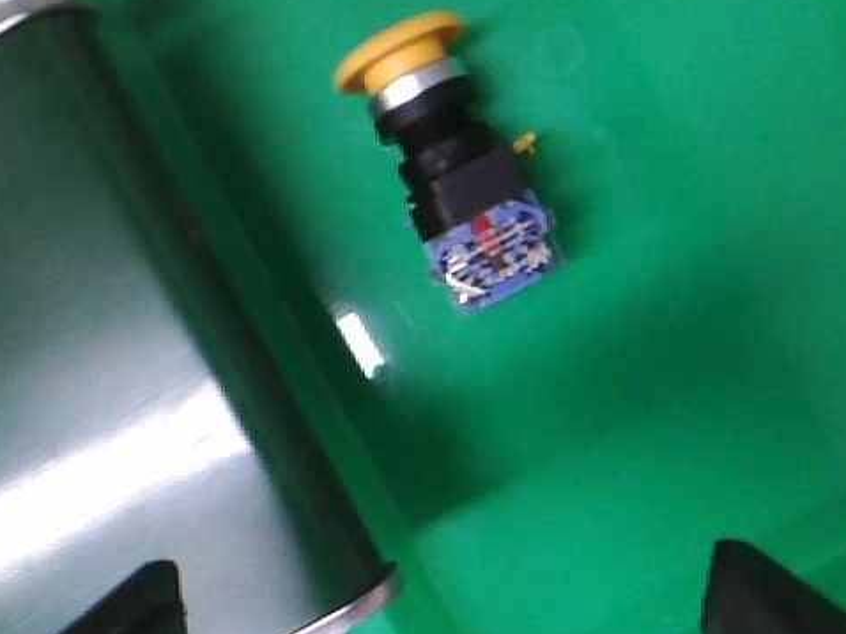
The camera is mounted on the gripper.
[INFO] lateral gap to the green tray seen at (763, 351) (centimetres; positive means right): 9.3
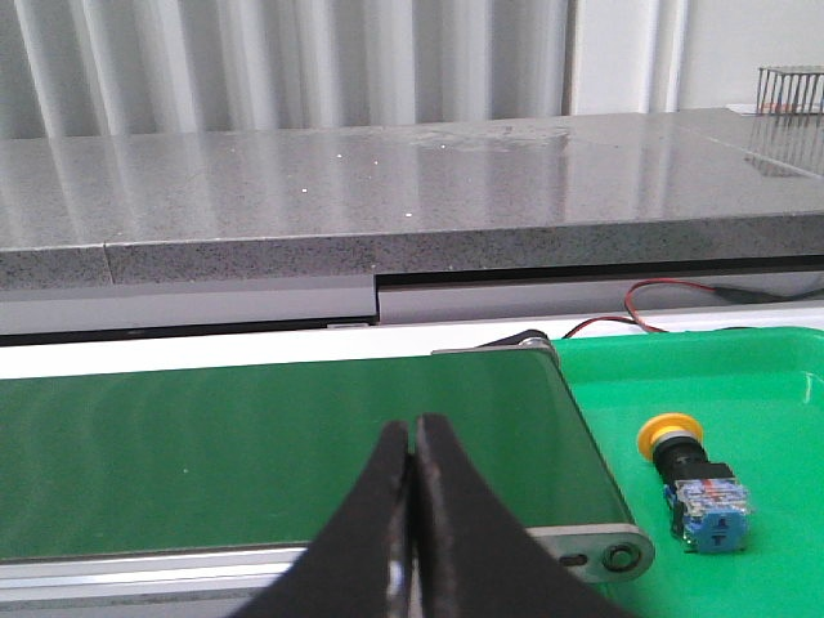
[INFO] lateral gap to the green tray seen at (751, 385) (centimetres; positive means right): 24.3
